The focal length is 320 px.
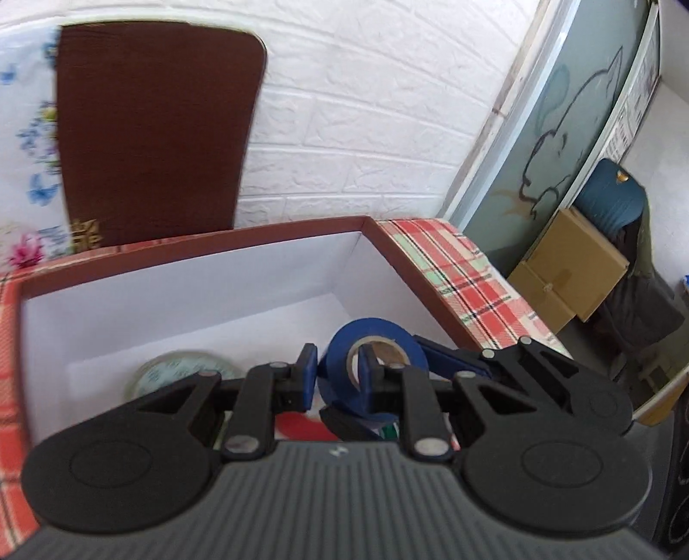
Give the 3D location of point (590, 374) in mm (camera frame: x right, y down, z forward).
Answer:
(134, 51, 123)

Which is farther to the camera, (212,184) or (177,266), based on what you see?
(212,184)

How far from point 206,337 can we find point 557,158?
1128 millimetres

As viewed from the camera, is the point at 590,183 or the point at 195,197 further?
the point at 590,183

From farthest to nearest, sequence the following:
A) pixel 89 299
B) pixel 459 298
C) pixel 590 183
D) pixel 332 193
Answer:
pixel 590 183, pixel 332 193, pixel 459 298, pixel 89 299

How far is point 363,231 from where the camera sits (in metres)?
0.289

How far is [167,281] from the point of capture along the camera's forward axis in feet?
0.664

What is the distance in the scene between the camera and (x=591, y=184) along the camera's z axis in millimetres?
1081

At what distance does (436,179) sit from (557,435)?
0.625 metres

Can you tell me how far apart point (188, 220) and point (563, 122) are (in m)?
0.990

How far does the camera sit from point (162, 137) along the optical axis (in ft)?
0.860

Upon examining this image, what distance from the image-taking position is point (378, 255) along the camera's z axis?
281 mm

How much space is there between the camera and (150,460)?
0.050 m

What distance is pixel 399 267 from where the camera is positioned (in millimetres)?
266

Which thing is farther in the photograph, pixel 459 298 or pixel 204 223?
pixel 459 298

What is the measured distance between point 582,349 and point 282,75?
1984mm

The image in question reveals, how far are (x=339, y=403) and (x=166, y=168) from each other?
0.291 metres

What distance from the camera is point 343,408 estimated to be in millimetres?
126

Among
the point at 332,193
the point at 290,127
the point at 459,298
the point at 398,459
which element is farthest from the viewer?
the point at 332,193

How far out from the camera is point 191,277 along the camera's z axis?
8.43 inches

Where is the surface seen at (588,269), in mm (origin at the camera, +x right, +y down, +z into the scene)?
(966, -32, 943)

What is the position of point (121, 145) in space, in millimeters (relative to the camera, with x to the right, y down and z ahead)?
(-205, -127, 239)
